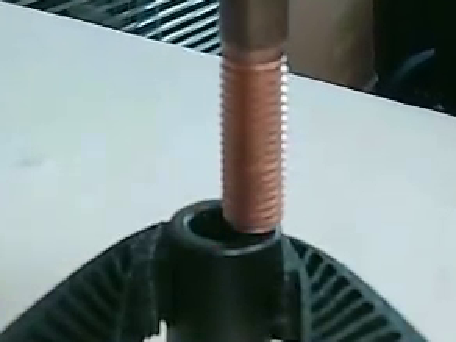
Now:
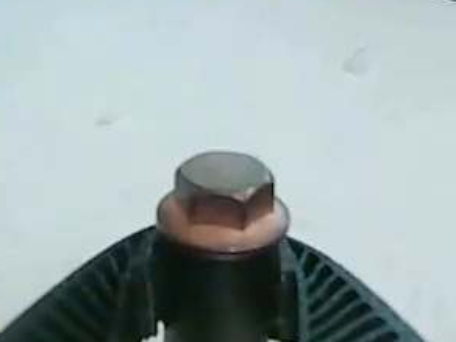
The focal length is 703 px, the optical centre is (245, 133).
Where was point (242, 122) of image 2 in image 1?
[354, 249]
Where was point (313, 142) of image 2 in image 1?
[426, 278]
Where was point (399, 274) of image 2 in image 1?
out of view
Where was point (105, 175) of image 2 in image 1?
hidden
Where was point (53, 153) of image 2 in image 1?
hidden
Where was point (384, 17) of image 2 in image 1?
out of view
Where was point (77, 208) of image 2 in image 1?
hidden
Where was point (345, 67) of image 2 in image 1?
out of view
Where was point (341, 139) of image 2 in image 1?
out of view
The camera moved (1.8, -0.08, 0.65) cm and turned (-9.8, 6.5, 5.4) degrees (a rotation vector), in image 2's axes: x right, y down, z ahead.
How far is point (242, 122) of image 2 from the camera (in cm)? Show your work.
Same point in image 1: (354, 249)
Lens distortion: small
Corrected for the turn = (354, 249) rotated by (9.8, -6.5, -5.4) degrees = (277, 120)
Shift in x = 277 - 242 = 35 px
Pixels from centre = 277 - 245 = 32 px
Depth = (focal length * move right - pixels from centre * move ahead) / shift = (703 * 1.8 - 32 * 0.65) / 35 = (1265.4 - 20.8) / 35 = 1244.6 / 35 = 35.6 cm
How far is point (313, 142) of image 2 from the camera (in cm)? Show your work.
Same point in image 1: (426, 278)
Lens distortion: small
Corrected for the turn = (426, 278) rotated by (9.8, -6.5, -5.4) degrees = (347, 141)
Shift in x = 347 - 313 = 34 px
Pixels from centre = 347 - 245 = 102 px
Depth = (focal length * move right - pixels from centre * move ahead) / shift = (703 * 1.8 - 102 * 0.65) / 34 = (1265.4 - 66.3) / 34 = 1199.1 / 34 = 35.3 cm
